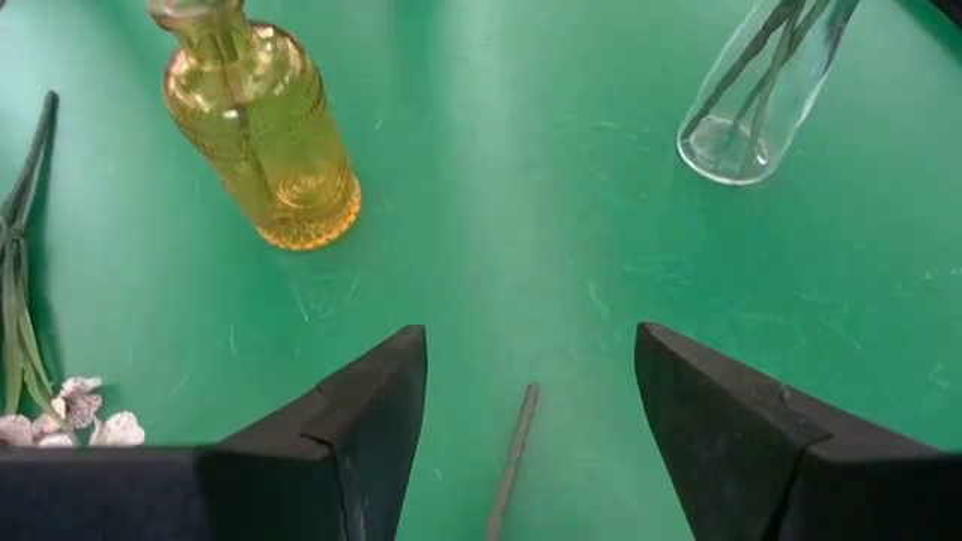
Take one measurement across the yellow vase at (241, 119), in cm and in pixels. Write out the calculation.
Physical span ≈ 6.2 cm
Opposite edges: (200, 152), (314, 64)
Span in pixels = √((314 - 200)² + (152 - 64)²) = 144 px
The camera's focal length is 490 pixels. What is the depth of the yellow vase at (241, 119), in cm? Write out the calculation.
Distance = focal length × physical span / span in pixels = 490 × 6.2 / 144 = 21.1 cm
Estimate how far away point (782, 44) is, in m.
0.223
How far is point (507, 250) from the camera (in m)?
0.265
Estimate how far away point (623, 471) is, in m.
0.206
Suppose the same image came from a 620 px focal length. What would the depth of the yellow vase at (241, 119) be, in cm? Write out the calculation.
Distance = focal length × physical span / span in pixels = 620 × 6.2 / 144 = 26.7 cm
